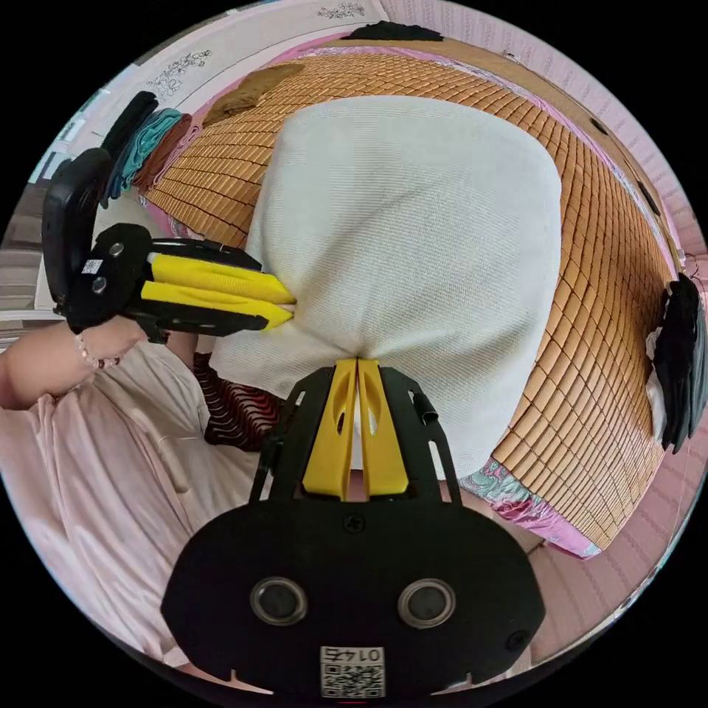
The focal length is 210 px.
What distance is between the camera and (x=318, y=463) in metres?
0.065

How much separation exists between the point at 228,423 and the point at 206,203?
0.368 meters

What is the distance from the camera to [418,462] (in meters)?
0.065

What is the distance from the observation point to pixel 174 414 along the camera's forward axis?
0.199m

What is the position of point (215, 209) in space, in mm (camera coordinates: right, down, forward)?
(-224, -245, 230)

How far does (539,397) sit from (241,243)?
41.4 cm

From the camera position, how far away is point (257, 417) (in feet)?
0.941

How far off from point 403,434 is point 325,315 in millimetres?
89

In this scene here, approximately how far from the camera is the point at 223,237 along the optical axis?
229 mm

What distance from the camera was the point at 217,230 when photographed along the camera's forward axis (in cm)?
23.1

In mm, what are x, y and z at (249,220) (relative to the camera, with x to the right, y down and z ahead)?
(-146, -196, 222)

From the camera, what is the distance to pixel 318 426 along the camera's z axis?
79 mm

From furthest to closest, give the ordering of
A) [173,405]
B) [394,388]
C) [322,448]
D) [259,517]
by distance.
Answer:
1. [173,405]
2. [394,388]
3. [322,448]
4. [259,517]

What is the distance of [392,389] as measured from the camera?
0.313ft

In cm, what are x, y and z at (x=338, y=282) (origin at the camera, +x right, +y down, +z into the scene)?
(-1.1, -5.0, 12.2)

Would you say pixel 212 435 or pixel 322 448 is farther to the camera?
pixel 212 435

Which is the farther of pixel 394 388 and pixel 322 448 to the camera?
pixel 394 388

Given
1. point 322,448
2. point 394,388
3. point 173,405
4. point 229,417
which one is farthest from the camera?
point 229,417

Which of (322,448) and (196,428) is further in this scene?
(196,428)

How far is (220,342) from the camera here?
15.3 centimetres

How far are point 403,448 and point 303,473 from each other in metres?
0.036

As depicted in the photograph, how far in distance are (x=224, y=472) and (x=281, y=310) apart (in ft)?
0.665

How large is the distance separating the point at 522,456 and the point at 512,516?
0.432ft
